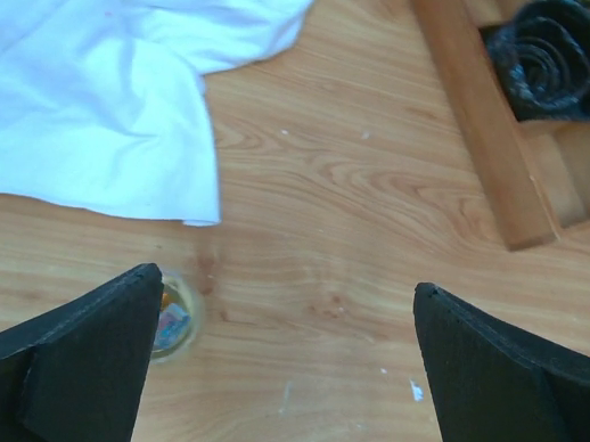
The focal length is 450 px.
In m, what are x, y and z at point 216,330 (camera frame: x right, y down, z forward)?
(-0.050, 0.070, 0.282)

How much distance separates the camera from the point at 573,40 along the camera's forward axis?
13.53 inches

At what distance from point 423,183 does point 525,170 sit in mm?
72

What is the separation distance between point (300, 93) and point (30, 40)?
0.181 meters

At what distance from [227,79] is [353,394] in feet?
0.788

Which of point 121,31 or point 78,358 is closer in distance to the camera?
point 78,358

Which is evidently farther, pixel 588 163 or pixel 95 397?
pixel 588 163

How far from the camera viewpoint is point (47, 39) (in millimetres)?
239

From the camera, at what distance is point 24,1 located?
227 millimetres

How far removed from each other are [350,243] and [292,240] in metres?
0.043

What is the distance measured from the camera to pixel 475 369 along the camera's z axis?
0.100 meters

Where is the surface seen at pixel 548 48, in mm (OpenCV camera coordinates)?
(199, -135, 354)

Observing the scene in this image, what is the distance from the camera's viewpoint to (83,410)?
93 millimetres

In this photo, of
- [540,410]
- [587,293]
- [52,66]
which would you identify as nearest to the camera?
[540,410]

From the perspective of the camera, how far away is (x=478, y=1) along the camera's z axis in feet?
1.342

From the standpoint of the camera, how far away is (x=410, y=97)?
36.9 centimetres

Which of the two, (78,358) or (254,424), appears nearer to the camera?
(78,358)

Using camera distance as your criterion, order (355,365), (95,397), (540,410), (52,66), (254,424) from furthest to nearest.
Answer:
(355,365) → (254,424) → (52,66) → (95,397) → (540,410)

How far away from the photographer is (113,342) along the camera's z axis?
0.109m

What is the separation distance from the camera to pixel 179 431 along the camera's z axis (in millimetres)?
260

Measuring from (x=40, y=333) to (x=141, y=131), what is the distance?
218 millimetres

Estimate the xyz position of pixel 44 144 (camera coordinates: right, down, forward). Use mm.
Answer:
(-157, -48, 274)
